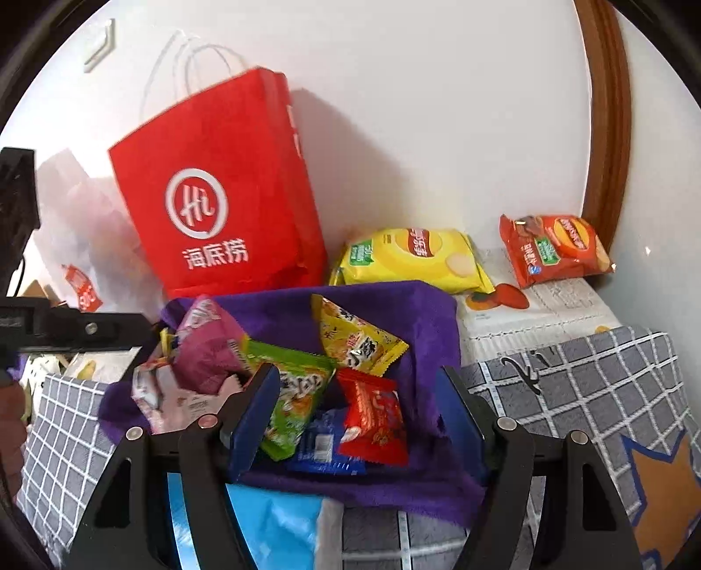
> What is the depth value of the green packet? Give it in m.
0.165
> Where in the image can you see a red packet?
(372, 416)
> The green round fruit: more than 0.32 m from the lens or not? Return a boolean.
can't see any green round fruit
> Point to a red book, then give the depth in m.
not in the image
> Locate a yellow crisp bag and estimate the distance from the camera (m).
(413, 259), 0.307 m
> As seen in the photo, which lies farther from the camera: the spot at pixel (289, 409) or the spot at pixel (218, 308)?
spot at pixel (218, 308)
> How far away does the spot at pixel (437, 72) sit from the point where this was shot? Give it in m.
0.250
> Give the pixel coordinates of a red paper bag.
(219, 196)
